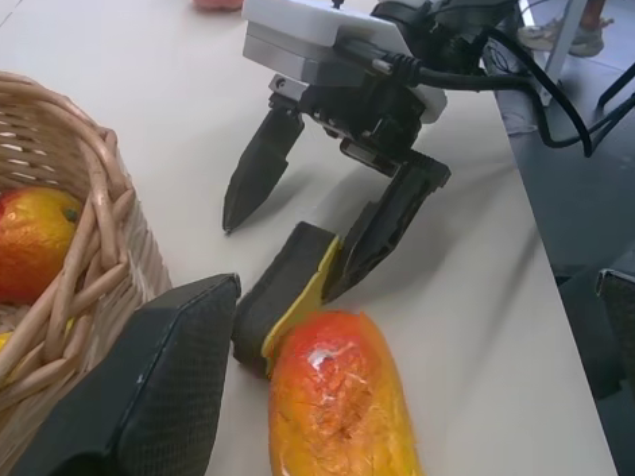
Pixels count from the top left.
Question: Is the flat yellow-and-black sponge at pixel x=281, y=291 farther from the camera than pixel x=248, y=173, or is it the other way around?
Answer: pixel x=248, y=173

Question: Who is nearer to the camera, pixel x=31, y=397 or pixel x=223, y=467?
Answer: pixel x=31, y=397

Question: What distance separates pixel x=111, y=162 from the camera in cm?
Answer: 19.9

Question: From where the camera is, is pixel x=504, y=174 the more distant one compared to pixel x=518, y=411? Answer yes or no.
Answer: yes

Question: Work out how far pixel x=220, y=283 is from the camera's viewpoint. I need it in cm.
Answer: 9.3

